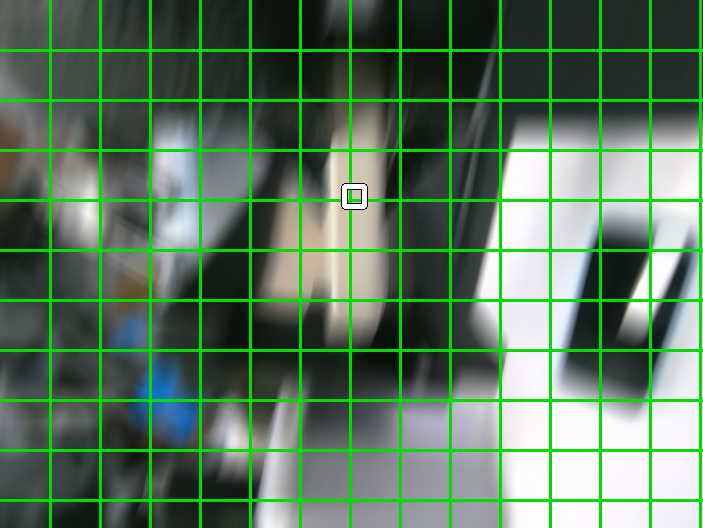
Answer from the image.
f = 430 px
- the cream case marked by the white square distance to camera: 9.4 centimetres
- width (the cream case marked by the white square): 1.2 centimetres
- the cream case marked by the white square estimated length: 6.7 centimetres
